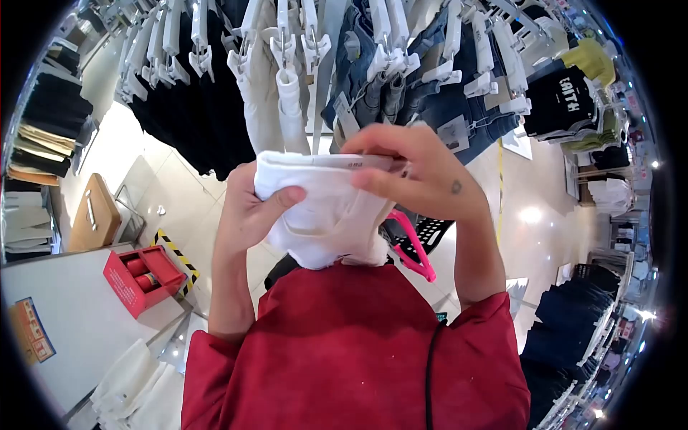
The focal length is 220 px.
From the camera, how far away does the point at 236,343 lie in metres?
0.258

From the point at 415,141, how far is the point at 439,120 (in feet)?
1.373

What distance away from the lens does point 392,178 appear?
0.539 feet

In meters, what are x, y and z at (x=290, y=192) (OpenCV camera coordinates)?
(-0.036, -0.023, 0.184)

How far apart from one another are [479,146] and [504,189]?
1901 mm

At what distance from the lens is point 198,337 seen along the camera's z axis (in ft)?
0.848

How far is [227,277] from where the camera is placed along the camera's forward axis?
0.769 ft

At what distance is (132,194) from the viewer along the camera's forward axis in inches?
50.06

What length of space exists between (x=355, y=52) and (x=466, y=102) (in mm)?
263

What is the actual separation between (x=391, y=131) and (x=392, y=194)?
0.050 meters

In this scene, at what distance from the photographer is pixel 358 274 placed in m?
0.446

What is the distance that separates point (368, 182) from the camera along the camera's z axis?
169 mm

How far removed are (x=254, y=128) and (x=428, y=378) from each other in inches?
15.60

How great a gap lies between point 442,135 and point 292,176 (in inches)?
17.13

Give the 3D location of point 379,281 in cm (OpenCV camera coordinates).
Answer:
(9.4, 12.2, 41.3)

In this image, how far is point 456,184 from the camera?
0.155 meters

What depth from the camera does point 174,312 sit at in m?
1.205

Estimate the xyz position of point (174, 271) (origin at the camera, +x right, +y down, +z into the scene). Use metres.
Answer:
(-1.099, 0.364, 1.217)
